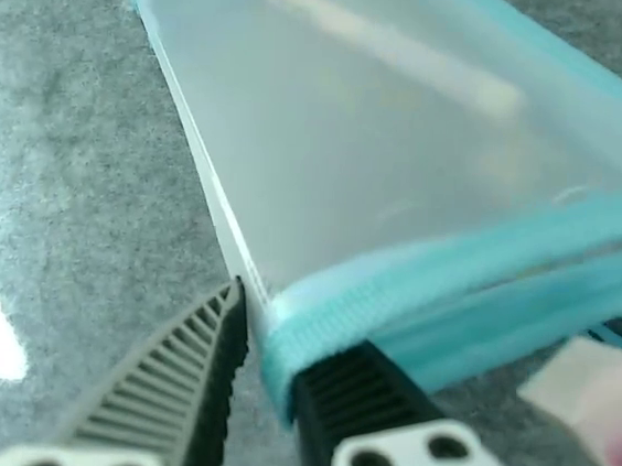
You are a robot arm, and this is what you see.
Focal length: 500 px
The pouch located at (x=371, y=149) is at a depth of 18.4 centimetres.
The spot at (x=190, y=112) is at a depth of 18.6 centimetres.
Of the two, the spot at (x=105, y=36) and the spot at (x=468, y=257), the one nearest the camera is the spot at (x=468, y=257).
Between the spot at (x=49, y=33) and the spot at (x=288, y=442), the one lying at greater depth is the spot at (x=49, y=33).
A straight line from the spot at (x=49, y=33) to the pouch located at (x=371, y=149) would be 16.7 centimetres long.
